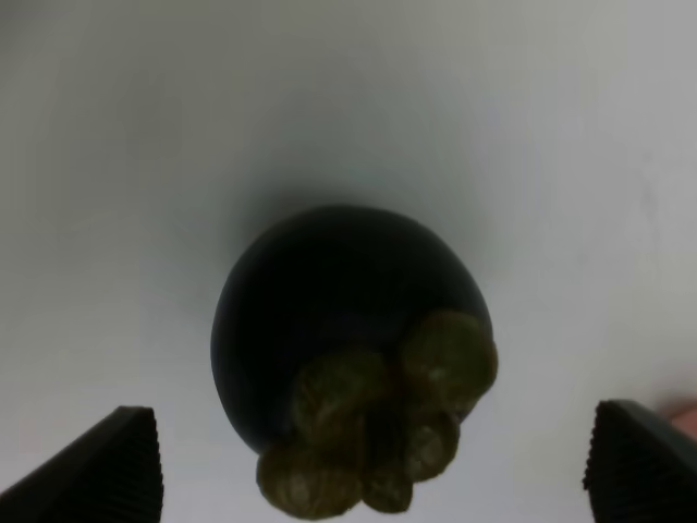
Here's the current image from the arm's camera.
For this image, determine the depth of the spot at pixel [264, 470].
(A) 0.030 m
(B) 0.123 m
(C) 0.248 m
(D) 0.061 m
(B)
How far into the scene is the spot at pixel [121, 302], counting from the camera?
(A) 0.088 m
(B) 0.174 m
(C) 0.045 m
(B)
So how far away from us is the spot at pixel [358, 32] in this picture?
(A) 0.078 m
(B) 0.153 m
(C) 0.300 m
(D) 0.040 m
(B)
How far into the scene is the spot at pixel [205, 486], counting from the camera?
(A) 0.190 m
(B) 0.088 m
(A)
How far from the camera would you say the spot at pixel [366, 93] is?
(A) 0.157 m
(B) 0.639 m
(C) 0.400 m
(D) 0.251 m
(A)
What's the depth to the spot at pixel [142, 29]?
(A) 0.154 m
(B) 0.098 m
(A)
